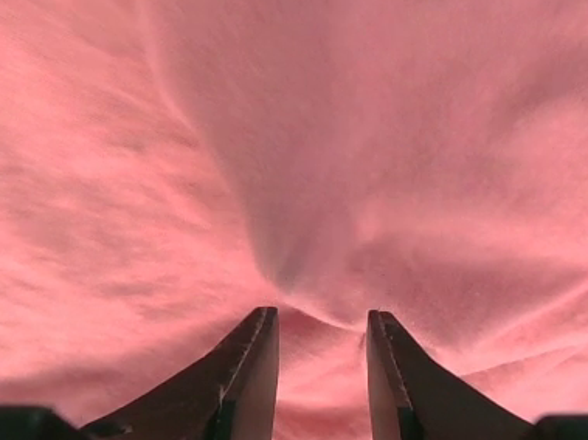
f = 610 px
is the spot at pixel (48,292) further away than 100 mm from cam yes
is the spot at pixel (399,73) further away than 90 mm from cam yes
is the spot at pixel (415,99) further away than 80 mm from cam yes
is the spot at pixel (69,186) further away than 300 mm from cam no
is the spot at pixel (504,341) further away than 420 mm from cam no
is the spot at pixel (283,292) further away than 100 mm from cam yes
